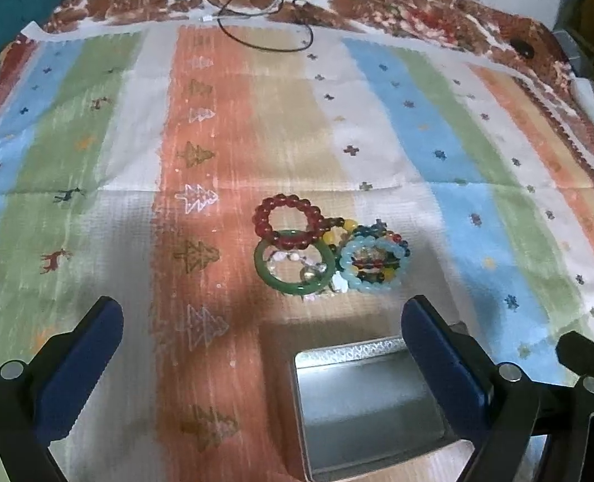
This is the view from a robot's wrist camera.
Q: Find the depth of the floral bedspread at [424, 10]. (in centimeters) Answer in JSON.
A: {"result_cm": 74.7}
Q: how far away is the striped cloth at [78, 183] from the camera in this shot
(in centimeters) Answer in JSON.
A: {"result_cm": 31.1}
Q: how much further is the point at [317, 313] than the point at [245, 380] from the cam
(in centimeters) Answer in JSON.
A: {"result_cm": 4.8}
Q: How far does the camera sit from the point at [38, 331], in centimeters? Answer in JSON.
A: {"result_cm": 22.5}
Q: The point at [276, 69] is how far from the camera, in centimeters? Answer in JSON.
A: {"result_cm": 48.8}
